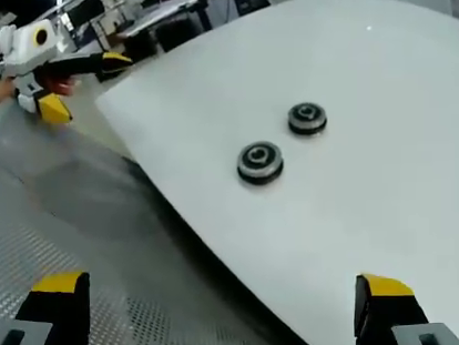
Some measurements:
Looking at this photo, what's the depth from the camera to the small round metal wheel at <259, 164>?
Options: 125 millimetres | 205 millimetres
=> 205 millimetres
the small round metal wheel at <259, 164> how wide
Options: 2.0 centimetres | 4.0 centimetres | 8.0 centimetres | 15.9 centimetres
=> 4.0 centimetres
